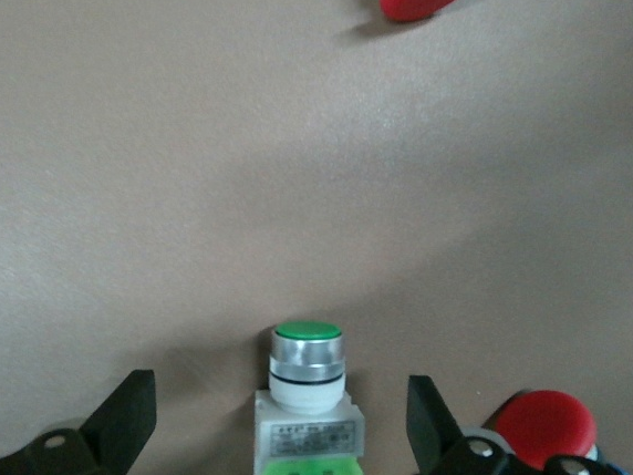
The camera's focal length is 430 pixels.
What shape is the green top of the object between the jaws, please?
Round and flat

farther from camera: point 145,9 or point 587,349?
In terms of distance to the camera, between point 145,9 and point 587,349 the larger belongs to point 587,349.

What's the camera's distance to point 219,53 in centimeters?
Seen from the camera, point 219,53 lies at a depth of 16.3 cm.

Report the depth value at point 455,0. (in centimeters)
In camera coordinates, point 455,0 has a depth of 18.1 cm.

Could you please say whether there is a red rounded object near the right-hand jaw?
Yes, there is.

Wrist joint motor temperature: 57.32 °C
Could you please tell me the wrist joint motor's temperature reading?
57.32 °C

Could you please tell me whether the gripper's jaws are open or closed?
The gripper's jaws are open.

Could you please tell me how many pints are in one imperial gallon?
Eight pints

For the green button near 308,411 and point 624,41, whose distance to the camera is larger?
Of the green button near 308,411 and point 624,41, the one farther from the camera is point 624,41.

